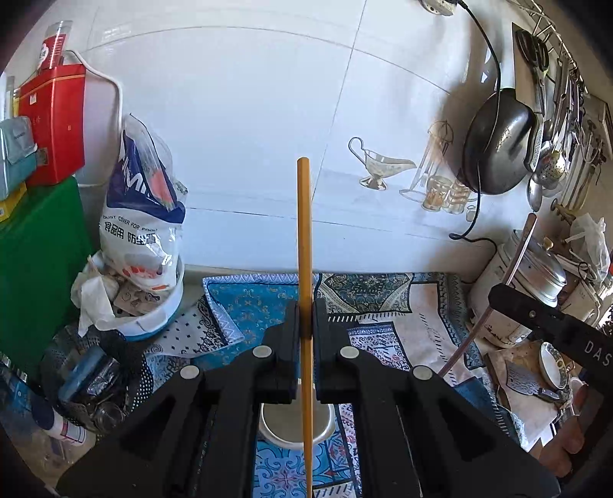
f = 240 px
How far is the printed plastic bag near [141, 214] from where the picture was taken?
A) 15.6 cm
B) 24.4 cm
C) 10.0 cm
B
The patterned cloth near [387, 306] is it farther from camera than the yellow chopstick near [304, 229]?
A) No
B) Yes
B
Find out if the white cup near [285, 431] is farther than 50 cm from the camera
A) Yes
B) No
B
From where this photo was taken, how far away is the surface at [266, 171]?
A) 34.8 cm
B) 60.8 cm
A
